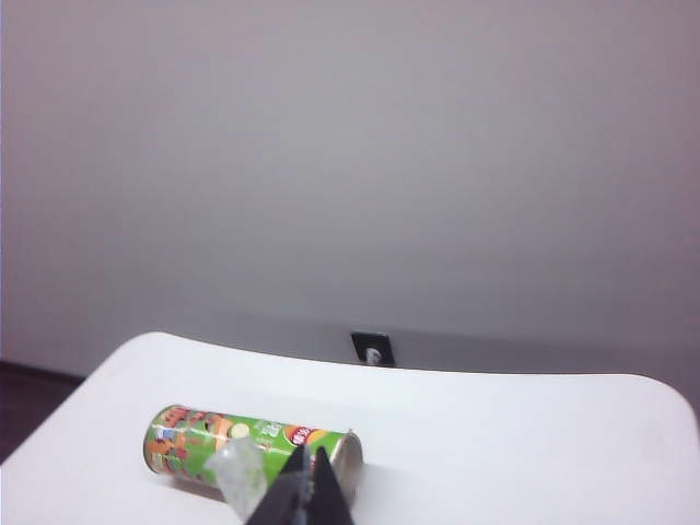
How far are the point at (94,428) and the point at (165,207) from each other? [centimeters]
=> Approximately 55.2cm
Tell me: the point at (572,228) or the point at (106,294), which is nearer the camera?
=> The point at (572,228)
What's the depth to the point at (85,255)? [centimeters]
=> Approximately 126.2cm
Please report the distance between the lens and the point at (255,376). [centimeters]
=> Approximately 62.5cm
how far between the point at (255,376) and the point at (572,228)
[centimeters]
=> Approximately 50.6cm
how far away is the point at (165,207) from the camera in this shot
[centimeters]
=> Approximately 105.3cm
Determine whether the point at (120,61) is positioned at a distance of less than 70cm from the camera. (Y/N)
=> N
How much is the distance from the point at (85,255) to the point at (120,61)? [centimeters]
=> Approximately 57.9cm
